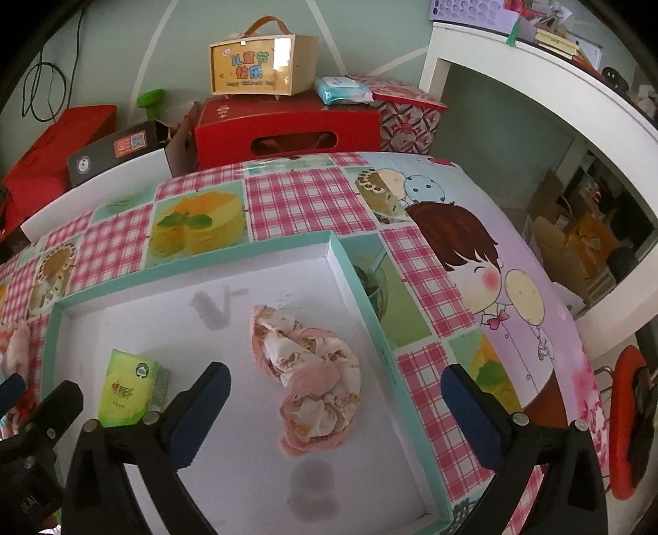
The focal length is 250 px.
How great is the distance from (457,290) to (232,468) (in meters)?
0.23

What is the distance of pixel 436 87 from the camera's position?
462 millimetres

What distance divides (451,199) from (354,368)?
0.861 feet

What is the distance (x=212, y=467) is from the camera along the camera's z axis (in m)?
0.12

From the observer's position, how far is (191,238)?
223mm

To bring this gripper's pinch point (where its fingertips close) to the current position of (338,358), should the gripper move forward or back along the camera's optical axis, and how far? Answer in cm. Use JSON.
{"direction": "forward", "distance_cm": 1.9}

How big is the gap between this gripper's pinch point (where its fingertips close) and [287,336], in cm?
3.8

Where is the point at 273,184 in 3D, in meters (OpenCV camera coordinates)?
(-0.071, -0.125, 0.275)

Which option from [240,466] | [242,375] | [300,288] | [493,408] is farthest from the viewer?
[300,288]

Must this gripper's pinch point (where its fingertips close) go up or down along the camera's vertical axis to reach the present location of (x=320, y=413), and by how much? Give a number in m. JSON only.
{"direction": "down", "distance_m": 0.033}

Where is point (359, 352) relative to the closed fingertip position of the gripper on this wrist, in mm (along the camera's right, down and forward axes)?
(17, 8, 47)

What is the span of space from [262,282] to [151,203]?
0.21m

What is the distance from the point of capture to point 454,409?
87 millimetres

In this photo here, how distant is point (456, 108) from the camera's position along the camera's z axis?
2.000 ft

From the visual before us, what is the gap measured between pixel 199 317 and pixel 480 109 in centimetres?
101.8

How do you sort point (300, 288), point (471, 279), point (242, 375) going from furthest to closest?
point (471, 279)
point (300, 288)
point (242, 375)

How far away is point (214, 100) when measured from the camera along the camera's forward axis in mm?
393

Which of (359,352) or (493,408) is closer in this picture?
(493,408)

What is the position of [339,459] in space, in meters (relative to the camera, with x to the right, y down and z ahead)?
(0.004, 0.107, 0.135)

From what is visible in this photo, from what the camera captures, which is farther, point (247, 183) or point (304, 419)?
point (247, 183)

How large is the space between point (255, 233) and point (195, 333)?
0.11 meters

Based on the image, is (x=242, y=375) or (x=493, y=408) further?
(x=242, y=375)

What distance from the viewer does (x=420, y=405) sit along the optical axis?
0.523 feet

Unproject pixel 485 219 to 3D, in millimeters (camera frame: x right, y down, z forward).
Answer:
(196, -91, 276)

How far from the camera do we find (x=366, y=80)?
0.44 m

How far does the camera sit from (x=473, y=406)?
2.90 inches

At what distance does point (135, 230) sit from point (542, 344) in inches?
17.93
